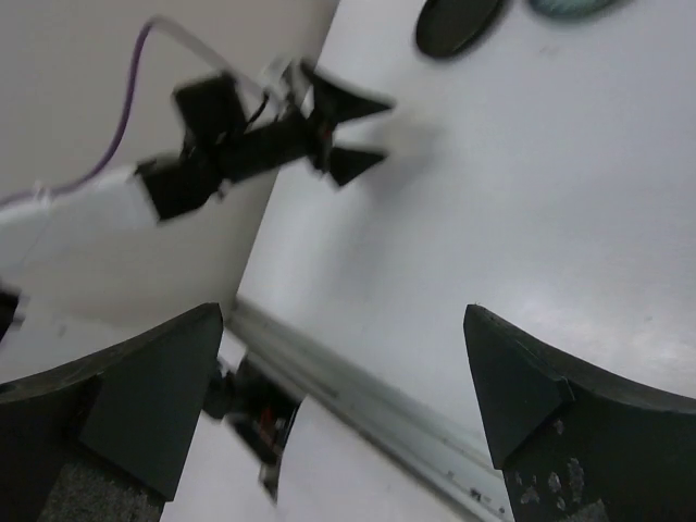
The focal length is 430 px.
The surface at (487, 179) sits 44.3 centimetres from the camera.
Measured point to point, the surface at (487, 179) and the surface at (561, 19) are 17.8 centimetres apart.
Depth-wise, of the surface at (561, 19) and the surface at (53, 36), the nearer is the surface at (561, 19).
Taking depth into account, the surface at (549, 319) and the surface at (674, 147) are 15.8 centimetres apart.
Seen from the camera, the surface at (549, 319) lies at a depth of 35.1 centimetres.
